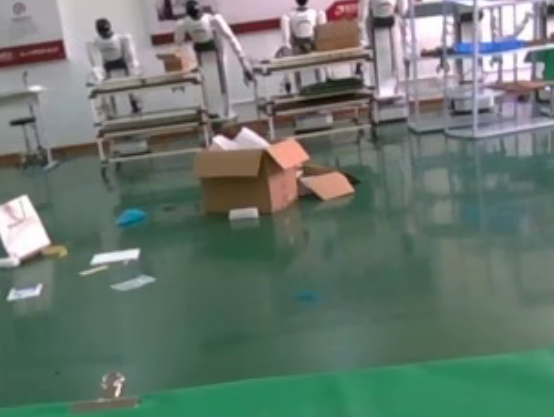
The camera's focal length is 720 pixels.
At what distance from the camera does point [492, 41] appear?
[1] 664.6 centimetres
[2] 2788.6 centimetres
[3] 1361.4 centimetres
1
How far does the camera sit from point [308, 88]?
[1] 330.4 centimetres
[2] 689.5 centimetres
2
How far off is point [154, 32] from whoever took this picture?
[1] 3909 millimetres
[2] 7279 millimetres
2
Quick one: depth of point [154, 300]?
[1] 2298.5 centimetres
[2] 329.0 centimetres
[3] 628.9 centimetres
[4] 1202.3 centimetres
2
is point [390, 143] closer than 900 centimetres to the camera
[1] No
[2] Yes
2
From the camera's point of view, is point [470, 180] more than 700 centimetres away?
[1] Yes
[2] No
2
